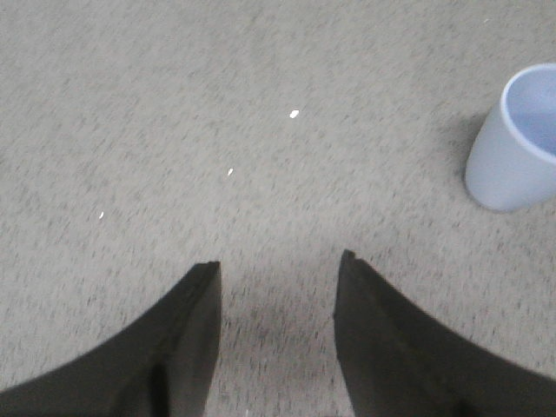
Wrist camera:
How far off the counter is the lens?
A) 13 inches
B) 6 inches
A) 13 inches
